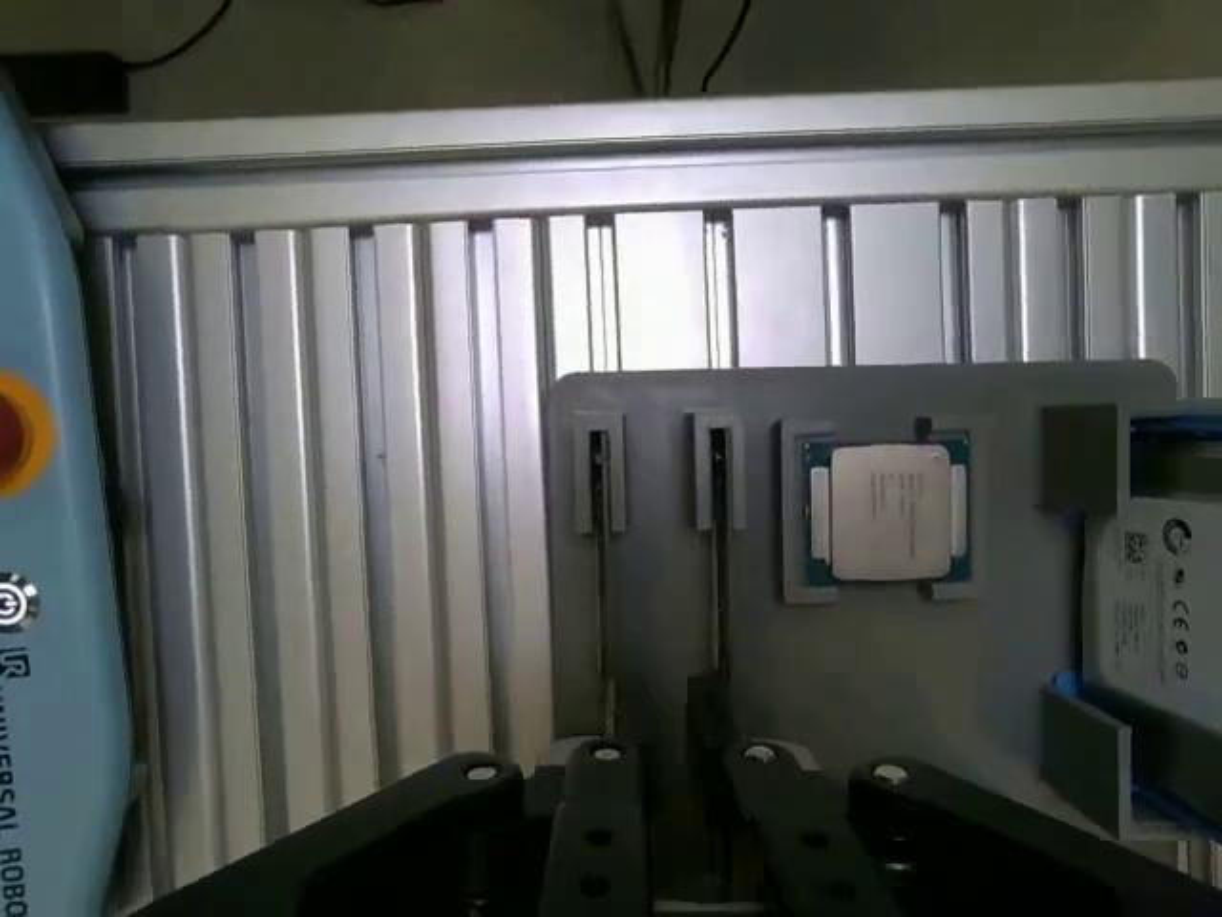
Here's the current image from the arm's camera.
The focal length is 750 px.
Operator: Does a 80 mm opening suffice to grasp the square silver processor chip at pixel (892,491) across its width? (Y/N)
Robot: Y
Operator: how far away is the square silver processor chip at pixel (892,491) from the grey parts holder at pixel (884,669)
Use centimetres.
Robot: 6.1 cm
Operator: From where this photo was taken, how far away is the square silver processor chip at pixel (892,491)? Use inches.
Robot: 9.1 in
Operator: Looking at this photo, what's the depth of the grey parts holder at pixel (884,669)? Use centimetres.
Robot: 24.7 cm
